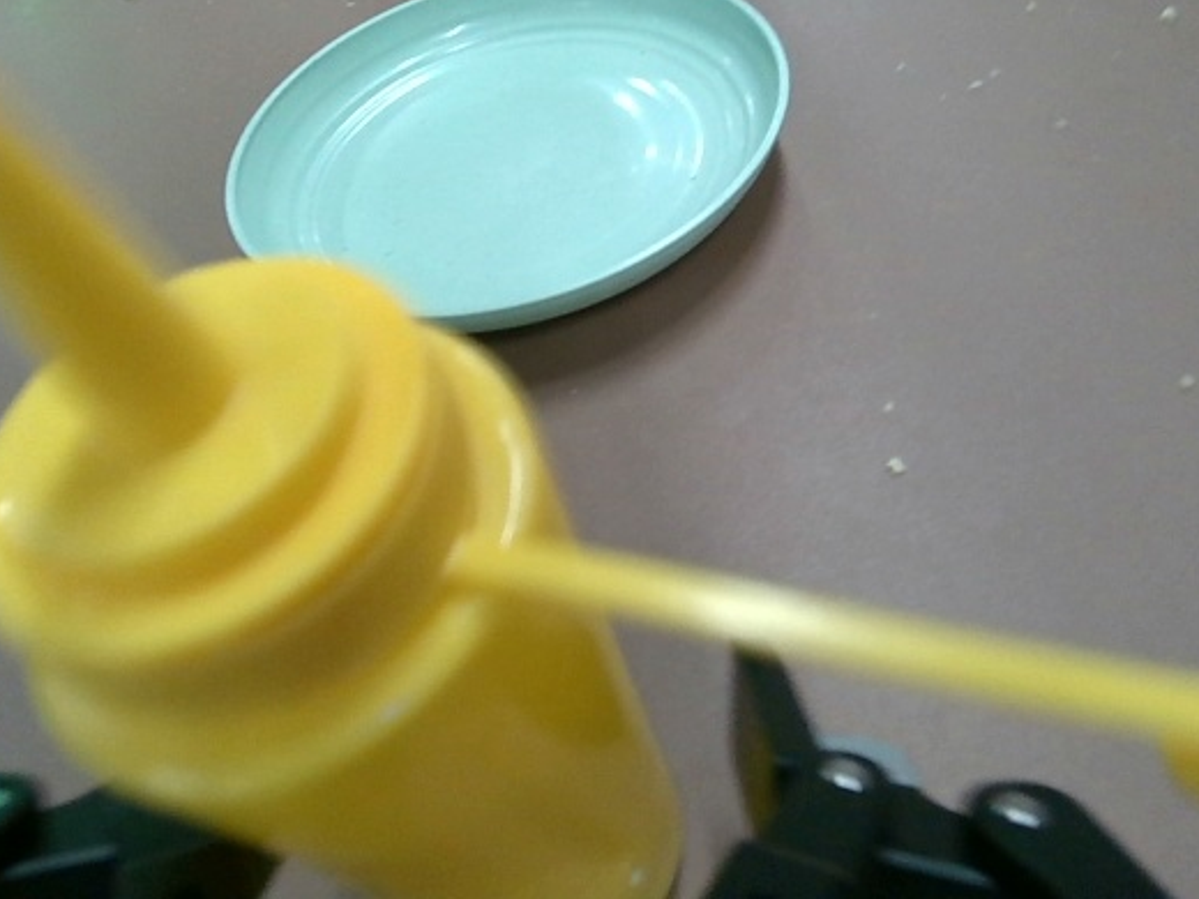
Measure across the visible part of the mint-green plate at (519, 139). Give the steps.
Actual size ≈ 19.2 cm
Opposite edges: (238, 240), (785, 57)
Apparent size = √((785 − 238)² + (240 − 57)²) = 577 px
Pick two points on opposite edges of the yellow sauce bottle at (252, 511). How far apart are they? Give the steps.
Actual size ≈ 4.1 cm
Opposite edges: (109, 780), (372, 286)
Apparent size = √((372 − 109)² + (780 − 286)²) = 560 px
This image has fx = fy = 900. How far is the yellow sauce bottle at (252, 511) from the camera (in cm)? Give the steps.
Depth = focal length × actual size / apparent size = 900 × 4.1 / 560 = 6.6 cm
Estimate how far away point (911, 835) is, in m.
0.105
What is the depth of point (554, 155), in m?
0.323
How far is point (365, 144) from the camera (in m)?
0.346
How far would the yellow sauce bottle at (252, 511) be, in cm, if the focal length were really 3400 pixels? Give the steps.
Depth = focal length × actual size / apparent size = 3400 × 4.1 / 560 = 24.9 cm
